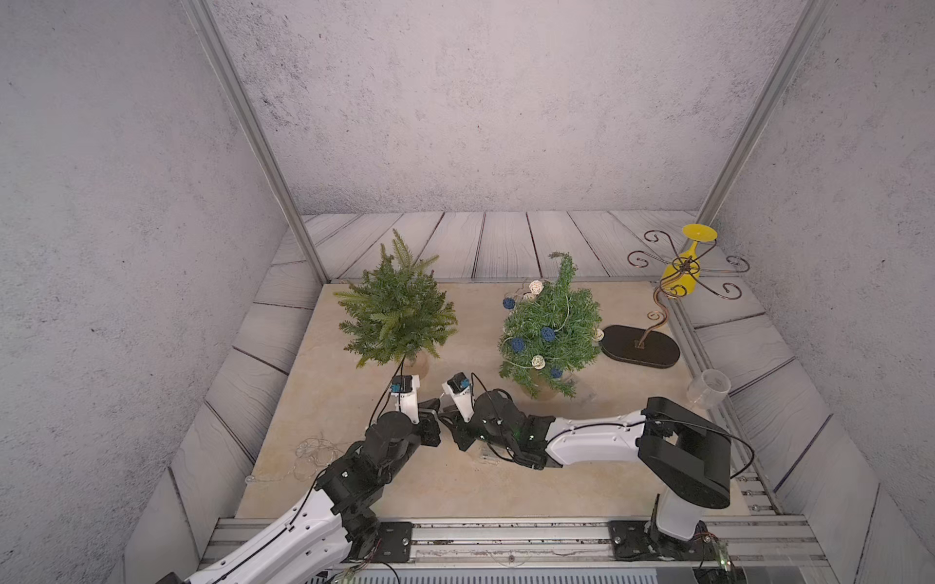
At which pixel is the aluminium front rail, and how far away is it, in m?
(750, 544), 0.773 m
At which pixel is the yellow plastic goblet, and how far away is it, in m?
(681, 276), 0.839 m
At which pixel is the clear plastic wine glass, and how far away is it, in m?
(714, 384), 0.781 m
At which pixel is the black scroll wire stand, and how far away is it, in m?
(685, 271), 0.823 m
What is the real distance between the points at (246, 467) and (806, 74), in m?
1.497
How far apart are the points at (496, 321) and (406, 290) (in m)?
0.207
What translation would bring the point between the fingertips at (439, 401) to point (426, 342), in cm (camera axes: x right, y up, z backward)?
-3.1, 12.4, -2.5
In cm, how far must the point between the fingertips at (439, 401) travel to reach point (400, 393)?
13.9
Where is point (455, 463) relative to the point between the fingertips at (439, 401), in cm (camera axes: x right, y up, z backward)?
2.9, -16.1, -6.3
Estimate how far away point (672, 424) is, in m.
0.521
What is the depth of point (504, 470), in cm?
84.0
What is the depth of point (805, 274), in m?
0.767
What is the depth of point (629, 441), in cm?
49.2
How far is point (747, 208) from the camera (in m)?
0.927
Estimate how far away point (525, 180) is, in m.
1.010
